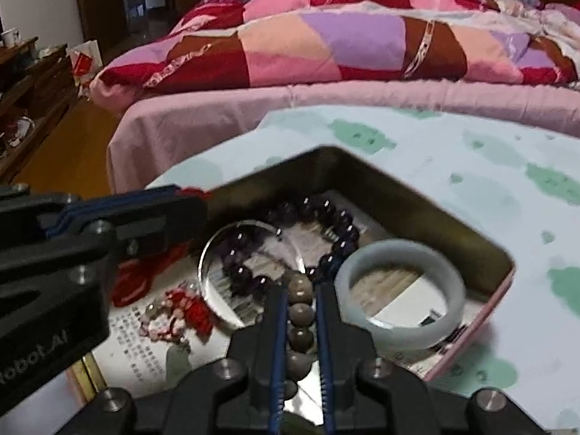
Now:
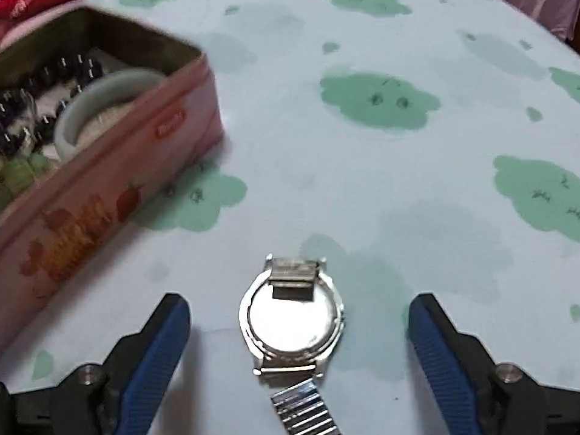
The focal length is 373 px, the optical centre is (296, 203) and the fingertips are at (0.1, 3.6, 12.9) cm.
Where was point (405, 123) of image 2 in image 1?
out of view
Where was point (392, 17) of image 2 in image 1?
out of view
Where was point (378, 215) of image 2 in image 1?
out of view
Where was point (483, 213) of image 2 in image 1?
out of view
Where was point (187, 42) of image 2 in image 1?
[491, 240]
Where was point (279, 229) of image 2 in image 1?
[543, 405]
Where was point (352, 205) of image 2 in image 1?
out of view
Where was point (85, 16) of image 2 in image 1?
[336, 159]
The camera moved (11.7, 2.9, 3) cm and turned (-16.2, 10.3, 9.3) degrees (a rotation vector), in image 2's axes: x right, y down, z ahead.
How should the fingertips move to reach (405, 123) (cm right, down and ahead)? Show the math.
Same point in image 1: out of view, so can't triangulate
Depth ≈ 18.2 cm
Right of the camera ≈ 5.6 cm
Down from the camera ≈ -4.1 cm
From the fingertips = (right, down, depth) − fingertips = (5.6, -4.1, 18.2) − (0.1, 3.6, 12.9) = (5.5, -7.7, 5.3) cm
Between the fingers? no
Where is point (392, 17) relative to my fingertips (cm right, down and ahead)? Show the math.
Same point in image 1: out of view, so can't triangulate
Depth ≈ 24.1 cm
Right of the camera ≈ 7.0 cm
Down from the camera ≈ -13.5 cm
From the fingertips = (right, down, depth) − fingertips = (7.0, -13.5, 24.1) − (0.1, 3.6, 12.9) = (6.9, -17.1, 11.2) cm
Between the fingers? no
